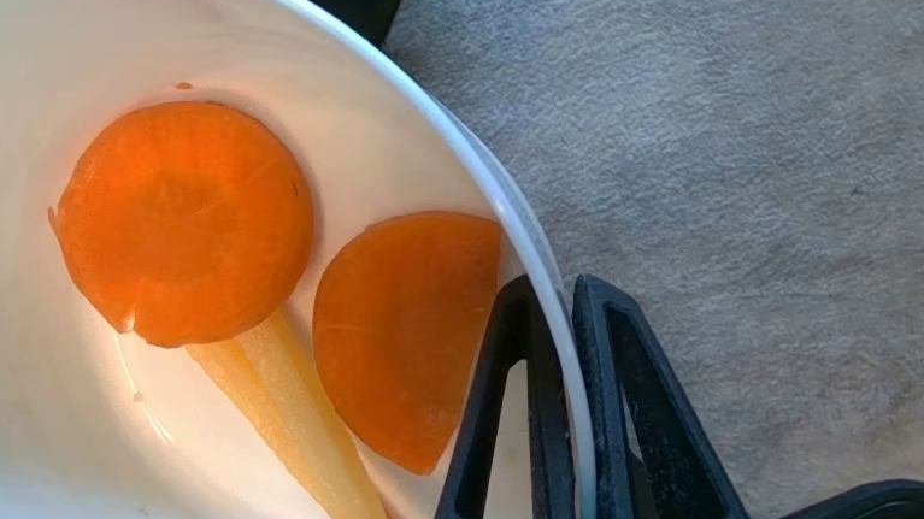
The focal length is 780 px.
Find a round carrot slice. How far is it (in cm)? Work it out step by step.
Pixel: (181, 217)
Edges: (98, 311), (274, 135)
Apparent size = sqrt((274 - 98)^2 + (311 - 135)^2) = 249 px
Actual size ≈ 4.3 cm
Distance from the camera = focal length * actual size / apparent size = 780 * 4.3 / 249 = 13.5 cm
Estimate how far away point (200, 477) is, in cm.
15.7
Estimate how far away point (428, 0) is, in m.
0.717
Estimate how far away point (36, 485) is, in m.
0.139
